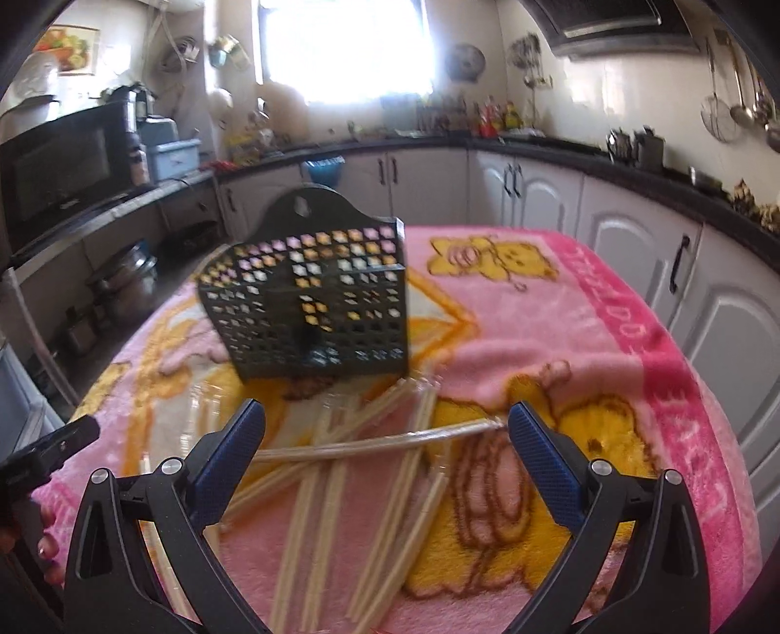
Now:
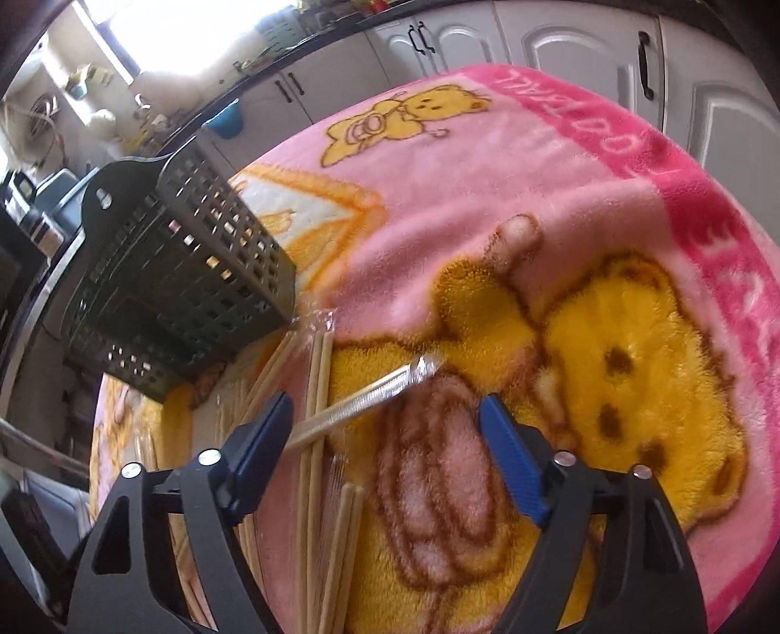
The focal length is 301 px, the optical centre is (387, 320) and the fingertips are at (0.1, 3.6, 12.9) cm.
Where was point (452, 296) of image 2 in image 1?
[516, 391]
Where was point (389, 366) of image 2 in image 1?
[473, 417]
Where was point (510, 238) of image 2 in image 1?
[553, 370]
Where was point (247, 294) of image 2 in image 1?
[393, 341]
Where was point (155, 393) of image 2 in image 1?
[242, 372]
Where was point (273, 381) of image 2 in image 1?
[389, 405]
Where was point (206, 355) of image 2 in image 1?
[328, 366]
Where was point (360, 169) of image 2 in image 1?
[460, 290]
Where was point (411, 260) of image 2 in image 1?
[494, 365]
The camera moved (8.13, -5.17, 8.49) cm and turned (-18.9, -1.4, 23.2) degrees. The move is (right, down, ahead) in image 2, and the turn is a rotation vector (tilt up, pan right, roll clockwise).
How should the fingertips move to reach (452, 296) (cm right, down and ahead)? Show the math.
Same point in image 1: (516, 391)
Lens distortion: too large to triangulate
Depth ≈ 13.9 cm
Right of the camera = (x - centre x) · depth / focal length = (452 - 387) · 13.9 / 301 = 3.0 cm
Down from the camera = (y - centre y) · depth / focal length = (296 - 320) · 13.9 / 301 = -1.1 cm
Offset = (right, down, depth) - fingertips = (3.0, -1.1, 13.9) - (0.1, 3.6, 12.9) = (2.9, -4.7, 1.0) cm
Between the fingers? no
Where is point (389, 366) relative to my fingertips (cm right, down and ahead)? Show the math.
Same point in image 1: (473, 417)
Lens distortion: too large to triangulate
Depth ≈ 14.0 cm
Right of the camera = (x - centre x) · depth / focal length = (389 - 387) · 14.0 / 301 = 0.1 cm
Down from the camera = (y - centre y) · depth / focal length = (366 - 320) · 14.0 / 301 = 2.1 cm
Offset = (right, down, depth) - fingertips = (0.1, 2.1, 14.0) - (0.1, 3.6, 12.9) = (0.0, -1.5, 1.1) cm
Between the fingers? maybe
